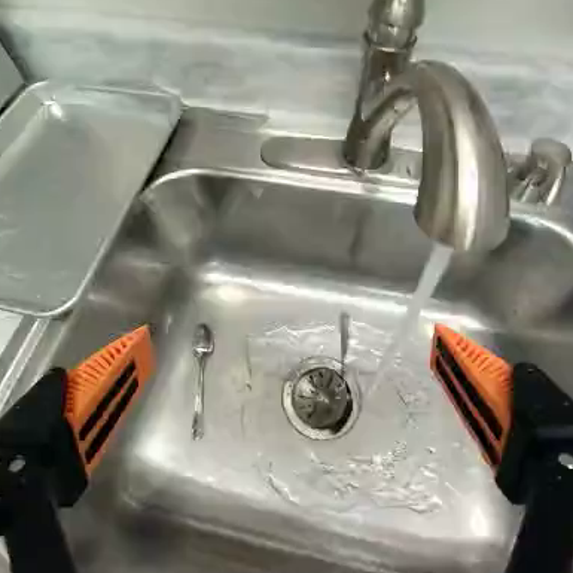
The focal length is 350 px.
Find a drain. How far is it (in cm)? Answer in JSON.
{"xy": [320, 398], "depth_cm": 51.7}
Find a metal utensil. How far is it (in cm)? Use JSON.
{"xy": [204, 346], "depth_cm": 53.6}
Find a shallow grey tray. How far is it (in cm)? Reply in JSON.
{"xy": [12, 234], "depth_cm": 40.0}
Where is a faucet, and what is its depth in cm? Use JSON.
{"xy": [462, 209], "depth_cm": 19.0}
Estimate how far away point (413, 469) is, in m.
0.469
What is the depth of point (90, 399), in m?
0.127
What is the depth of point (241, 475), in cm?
46.9
